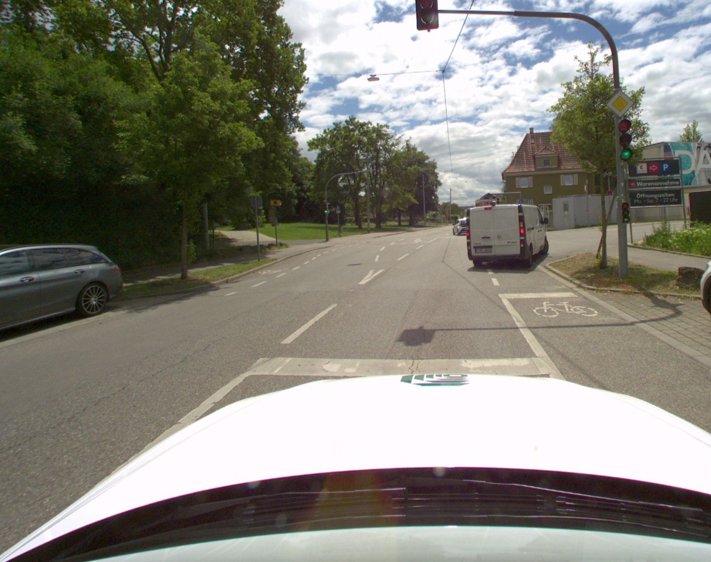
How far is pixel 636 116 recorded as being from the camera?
8.46m

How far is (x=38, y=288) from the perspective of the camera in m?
8.06

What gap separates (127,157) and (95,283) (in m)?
5.26

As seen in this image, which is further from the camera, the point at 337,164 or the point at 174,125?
the point at 337,164

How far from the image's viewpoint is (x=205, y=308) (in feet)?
29.1

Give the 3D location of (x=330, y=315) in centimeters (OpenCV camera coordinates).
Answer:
(-33, 53, 707)

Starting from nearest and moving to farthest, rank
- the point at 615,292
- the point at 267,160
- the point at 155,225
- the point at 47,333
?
the point at 615,292 → the point at 47,333 → the point at 155,225 → the point at 267,160

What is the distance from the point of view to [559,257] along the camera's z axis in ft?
43.2

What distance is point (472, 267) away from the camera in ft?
40.4

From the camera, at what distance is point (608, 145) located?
28.4ft

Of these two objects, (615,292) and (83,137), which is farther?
(83,137)

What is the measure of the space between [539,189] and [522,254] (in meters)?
40.9

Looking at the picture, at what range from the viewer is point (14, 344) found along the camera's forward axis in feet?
24.4

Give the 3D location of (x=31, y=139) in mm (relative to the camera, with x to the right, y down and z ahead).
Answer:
(-7766, -3528, 11261)

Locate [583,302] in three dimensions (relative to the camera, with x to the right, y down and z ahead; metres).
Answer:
(4.02, 0.41, 6.76)

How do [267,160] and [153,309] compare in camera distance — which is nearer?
[153,309]

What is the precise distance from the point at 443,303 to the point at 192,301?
5.74 metres

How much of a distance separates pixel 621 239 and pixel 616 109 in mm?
12275

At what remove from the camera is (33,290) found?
8034mm

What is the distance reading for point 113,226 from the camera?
15.3m

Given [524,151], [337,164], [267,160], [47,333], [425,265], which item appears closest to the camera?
[47,333]

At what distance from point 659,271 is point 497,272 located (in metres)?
3.92

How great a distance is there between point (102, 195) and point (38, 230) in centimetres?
355
